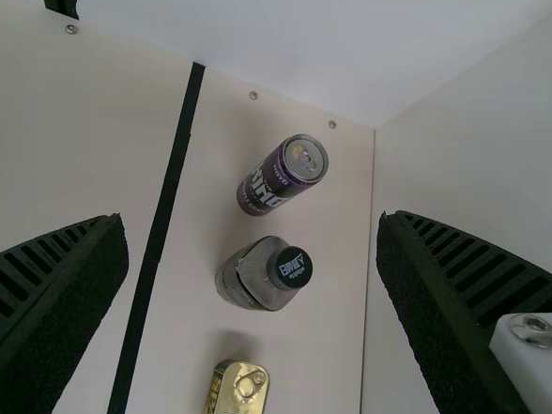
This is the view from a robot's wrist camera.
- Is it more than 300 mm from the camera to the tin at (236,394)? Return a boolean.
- true
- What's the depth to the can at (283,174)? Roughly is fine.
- ~38 cm
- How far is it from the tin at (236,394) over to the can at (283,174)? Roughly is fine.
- ~24 cm
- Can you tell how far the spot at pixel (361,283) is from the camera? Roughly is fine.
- ~55 cm
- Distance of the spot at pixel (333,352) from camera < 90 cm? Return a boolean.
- true
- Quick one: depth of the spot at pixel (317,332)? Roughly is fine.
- ~51 cm
